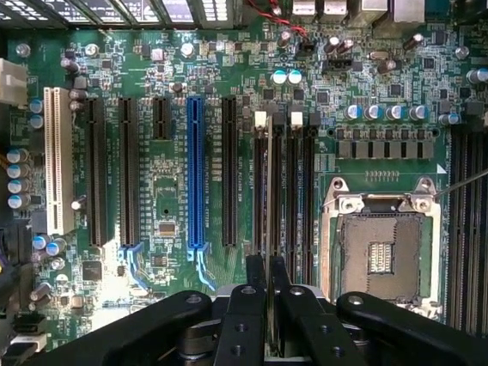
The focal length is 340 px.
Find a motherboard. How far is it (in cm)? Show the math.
Location: (191, 151)
Opposite edges: (14, 190), (451, 168)
Span in pixels = √((451 − 14)² + (190 − 168)²) = 438 px
True span ≈ 26.8 cm
Depth = focal length × true span ÷ span in pixels = 340 × 26.8 ÷ 438 = 20.8 cm
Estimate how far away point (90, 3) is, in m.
0.172
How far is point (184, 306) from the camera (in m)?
0.096
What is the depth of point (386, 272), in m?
0.212
